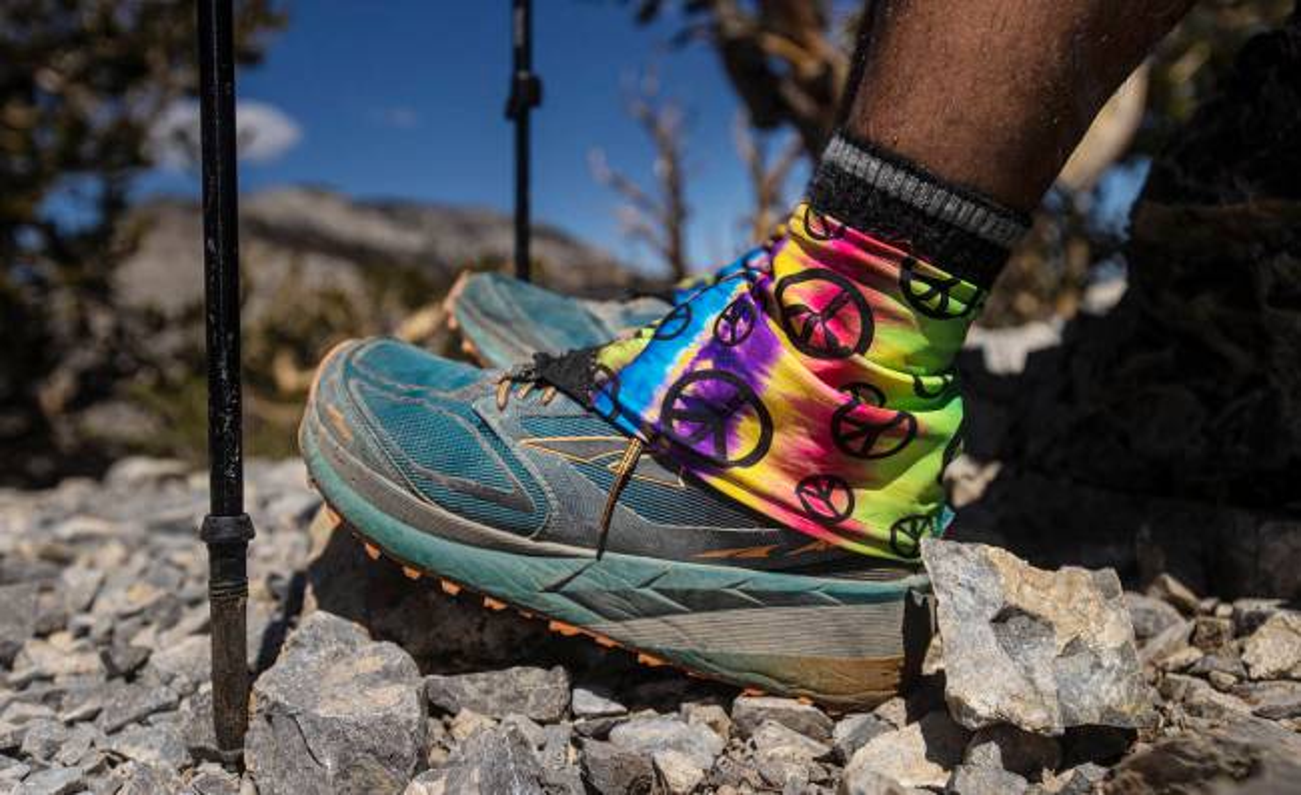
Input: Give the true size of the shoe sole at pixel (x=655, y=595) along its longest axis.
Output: 27.9 centimetres
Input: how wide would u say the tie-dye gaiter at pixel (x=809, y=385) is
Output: 13.7 centimetres
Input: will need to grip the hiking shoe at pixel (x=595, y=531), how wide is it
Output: 9.3 centimetres
